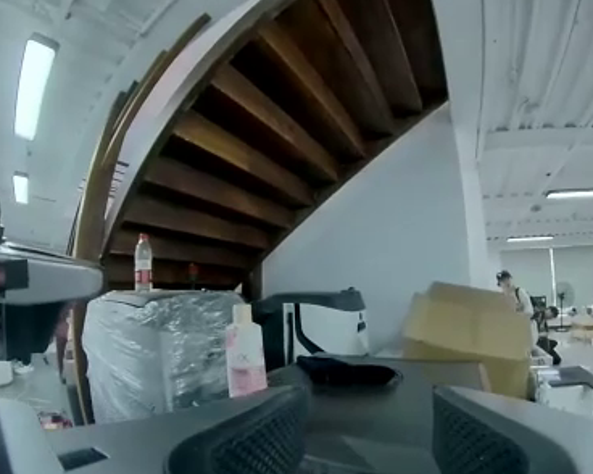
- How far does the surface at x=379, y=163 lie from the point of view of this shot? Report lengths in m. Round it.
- 1.76 metres.
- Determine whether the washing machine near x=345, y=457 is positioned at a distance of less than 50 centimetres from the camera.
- Yes.
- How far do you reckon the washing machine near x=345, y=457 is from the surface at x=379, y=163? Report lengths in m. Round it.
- 1.83 metres.
